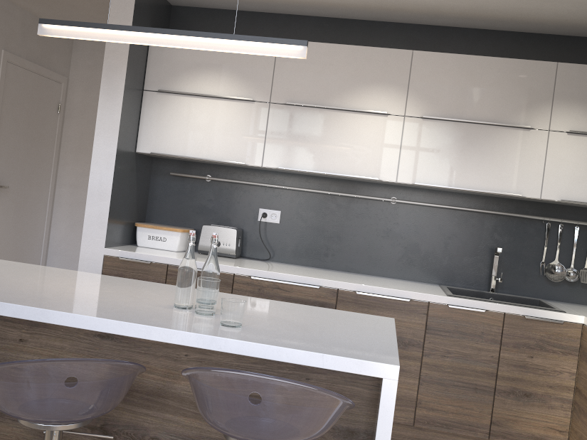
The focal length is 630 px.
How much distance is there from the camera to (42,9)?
481cm

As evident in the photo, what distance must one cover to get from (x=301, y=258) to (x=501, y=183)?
1339mm

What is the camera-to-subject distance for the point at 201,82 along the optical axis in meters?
3.93

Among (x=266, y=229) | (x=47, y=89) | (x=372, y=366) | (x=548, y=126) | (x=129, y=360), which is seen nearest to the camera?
(x=372, y=366)

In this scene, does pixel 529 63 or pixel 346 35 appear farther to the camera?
pixel 346 35

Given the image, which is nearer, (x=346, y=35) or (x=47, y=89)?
(x=346, y=35)

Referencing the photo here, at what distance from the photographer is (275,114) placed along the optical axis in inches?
152

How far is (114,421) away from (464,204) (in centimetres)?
269

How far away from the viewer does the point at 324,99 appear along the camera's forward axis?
3822 mm

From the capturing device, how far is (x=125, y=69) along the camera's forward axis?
12.2 ft

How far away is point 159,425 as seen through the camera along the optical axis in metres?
2.02

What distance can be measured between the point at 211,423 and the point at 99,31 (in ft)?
4.72

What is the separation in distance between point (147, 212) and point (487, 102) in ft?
7.60

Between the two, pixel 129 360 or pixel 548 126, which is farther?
pixel 548 126

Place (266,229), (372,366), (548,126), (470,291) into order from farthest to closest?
(266,229), (470,291), (548,126), (372,366)

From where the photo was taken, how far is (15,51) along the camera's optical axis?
4823 mm

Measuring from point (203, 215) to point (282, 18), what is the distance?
142 cm

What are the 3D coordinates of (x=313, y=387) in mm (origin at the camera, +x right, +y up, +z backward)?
(48, -403, -1527)

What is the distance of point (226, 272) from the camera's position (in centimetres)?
364

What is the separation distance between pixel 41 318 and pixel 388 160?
2.40 meters

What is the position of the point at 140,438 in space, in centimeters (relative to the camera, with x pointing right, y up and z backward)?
(-49, -70, -203)

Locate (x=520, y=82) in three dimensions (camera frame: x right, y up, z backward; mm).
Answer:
(1316, 801, -3662)

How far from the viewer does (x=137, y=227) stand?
406cm
